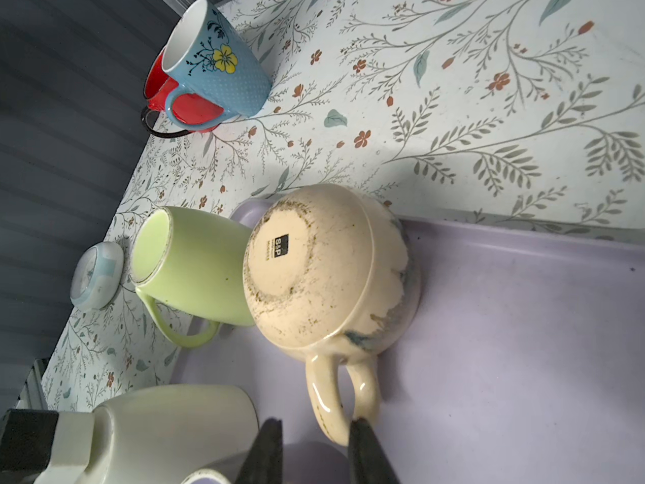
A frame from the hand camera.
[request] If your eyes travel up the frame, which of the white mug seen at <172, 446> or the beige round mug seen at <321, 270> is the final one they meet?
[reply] the beige round mug
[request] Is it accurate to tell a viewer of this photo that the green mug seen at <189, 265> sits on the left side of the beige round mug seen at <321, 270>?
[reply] yes
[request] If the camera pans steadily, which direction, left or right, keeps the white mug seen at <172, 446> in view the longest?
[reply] left
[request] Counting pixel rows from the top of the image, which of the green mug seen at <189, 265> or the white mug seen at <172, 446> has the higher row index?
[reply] the white mug
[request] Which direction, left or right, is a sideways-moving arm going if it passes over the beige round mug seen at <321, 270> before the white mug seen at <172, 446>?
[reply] left
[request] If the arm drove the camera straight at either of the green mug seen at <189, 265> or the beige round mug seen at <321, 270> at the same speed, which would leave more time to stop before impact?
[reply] the green mug
